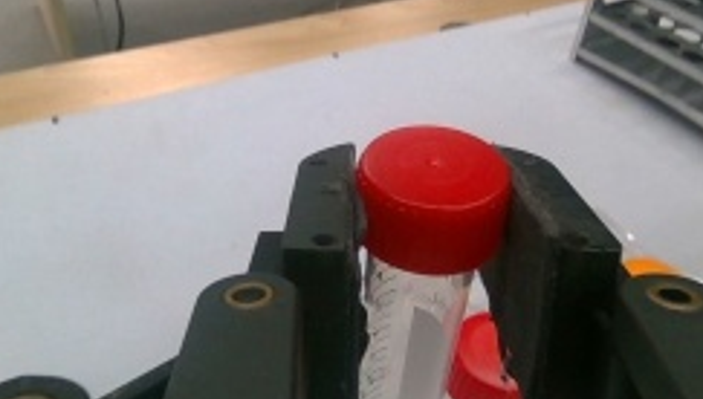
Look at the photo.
The front-to-back separation from the red-capped tube seen at column 423, row 264 back to the spot at column 629, row 27 is 0.35 metres.
The 3D distance between the spot at column 493, row 93 and the red-capped tube seen at column 423, row 264 comes to 0.37 metres.
The spot at column 180, row 134 and the spot at column 36, row 267 sit about 0.12 metres from each other.
The actual distance between the spot at column 137, row 354 and the spot at column 481, row 13 is close to 0.46 metres.
distance from the spot at column 629, row 27 to the spot at column 655, row 91 is roughly 0.05 metres
Checking the spot at column 481, row 13 against the spot at column 36, row 267, the one with less depth is the spot at column 36, row 267.
The picture puts the spot at column 137, row 354 at a depth of 0.26 metres.
The distance from the camera to the spot at column 493, row 93 is 0.45 metres.
